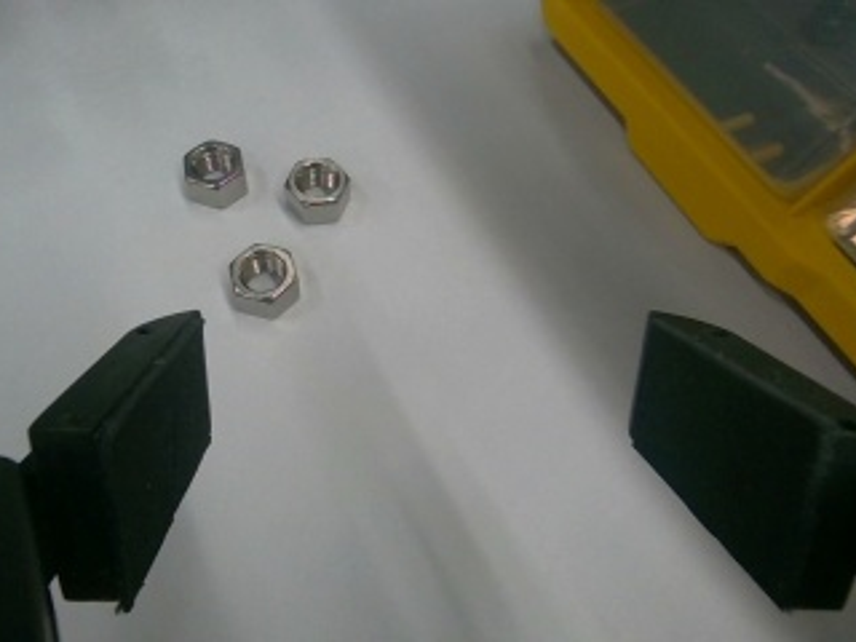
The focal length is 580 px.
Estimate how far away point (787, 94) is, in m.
0.18
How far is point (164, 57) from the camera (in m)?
0.24
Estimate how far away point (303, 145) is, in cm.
22.5
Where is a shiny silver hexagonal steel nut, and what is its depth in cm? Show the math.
Position in the image: (316, 185)
Opposite edges: (316, 159), (316, 223)
Apparent span = 223 − 159 = 64 px
Physical span ≈ 2.3 cm
Distance from the camera = focal length × physical span / apparent span = 580 × 2.3 / 64 = 20.8 cm
